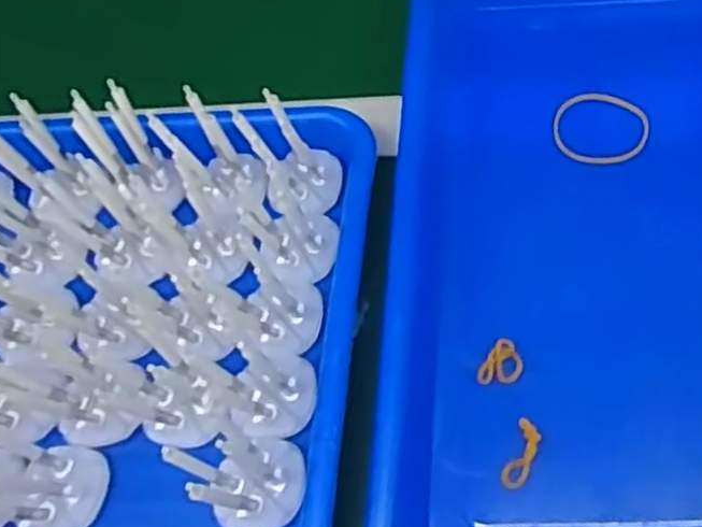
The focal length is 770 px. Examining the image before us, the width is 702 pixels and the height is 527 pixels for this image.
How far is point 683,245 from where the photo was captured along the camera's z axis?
1.115ft

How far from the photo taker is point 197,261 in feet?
1.269

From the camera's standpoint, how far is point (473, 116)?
38.5 cm

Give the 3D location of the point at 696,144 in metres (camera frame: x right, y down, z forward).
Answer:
(0.173, -0.059, 0.359)

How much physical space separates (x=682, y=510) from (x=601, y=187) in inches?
6.04

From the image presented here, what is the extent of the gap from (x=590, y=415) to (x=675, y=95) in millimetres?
178

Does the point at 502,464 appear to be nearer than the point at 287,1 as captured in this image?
Yes

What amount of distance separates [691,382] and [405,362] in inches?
4.84

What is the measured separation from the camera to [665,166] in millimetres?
359

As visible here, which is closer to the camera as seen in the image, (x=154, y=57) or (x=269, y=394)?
(x=269, y=394)

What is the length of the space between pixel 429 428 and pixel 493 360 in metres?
0.039

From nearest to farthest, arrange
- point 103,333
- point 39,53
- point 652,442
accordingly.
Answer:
point 652,442 → point 103,333 → point 39,53

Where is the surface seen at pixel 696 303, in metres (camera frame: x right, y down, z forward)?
(0.156, 0.019, 0.327)

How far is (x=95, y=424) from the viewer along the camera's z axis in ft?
1.222

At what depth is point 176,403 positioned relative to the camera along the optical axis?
14.41 inches

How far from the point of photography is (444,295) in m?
0.355

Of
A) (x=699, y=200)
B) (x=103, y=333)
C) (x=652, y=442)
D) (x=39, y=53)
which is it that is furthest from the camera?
(x=39, y=53)

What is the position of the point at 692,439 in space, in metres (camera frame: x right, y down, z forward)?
(0.141, 0.073, 0.302)

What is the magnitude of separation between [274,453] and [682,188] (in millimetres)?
220

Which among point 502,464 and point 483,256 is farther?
point 483,256

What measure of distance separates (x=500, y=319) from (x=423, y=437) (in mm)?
61

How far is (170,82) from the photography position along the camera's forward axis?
1.006 m

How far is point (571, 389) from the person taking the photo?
32.8cm
